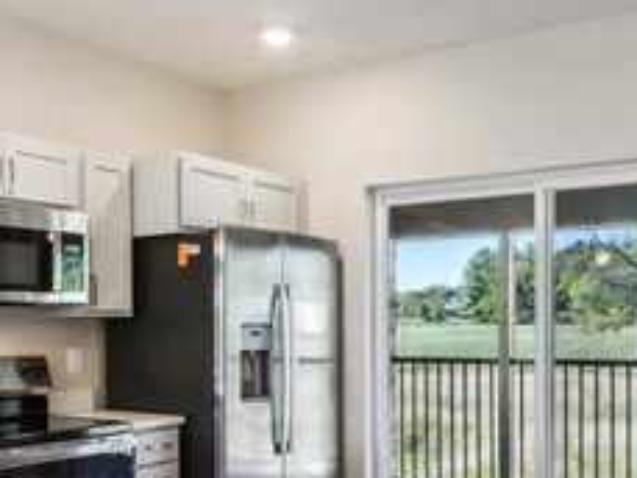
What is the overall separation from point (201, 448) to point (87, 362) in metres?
0.89

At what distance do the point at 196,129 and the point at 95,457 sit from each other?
232cm

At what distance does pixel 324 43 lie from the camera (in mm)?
4533

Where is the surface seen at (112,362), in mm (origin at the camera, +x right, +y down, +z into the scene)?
(-1073, 671, 4512)

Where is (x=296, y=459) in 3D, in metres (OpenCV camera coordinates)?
(-0.11, 1.16, 4.29)

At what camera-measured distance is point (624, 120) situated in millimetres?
3928

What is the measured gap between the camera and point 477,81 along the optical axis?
4436mm

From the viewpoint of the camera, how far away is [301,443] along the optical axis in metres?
4.34

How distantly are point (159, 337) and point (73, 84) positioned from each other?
141 centimetres

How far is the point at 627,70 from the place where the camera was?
395 cm

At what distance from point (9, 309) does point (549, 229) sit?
269 centimetres

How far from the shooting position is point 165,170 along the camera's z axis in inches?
170

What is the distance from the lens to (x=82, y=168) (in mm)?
4203

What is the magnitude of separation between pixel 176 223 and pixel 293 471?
1.39m

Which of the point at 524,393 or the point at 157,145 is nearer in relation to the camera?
the point at 524,393

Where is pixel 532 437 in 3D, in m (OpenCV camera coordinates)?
(1.12, 1.03, 4.16)

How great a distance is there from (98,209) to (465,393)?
7.13 ft

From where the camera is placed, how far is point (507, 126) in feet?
14.1

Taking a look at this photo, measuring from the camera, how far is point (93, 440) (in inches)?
143
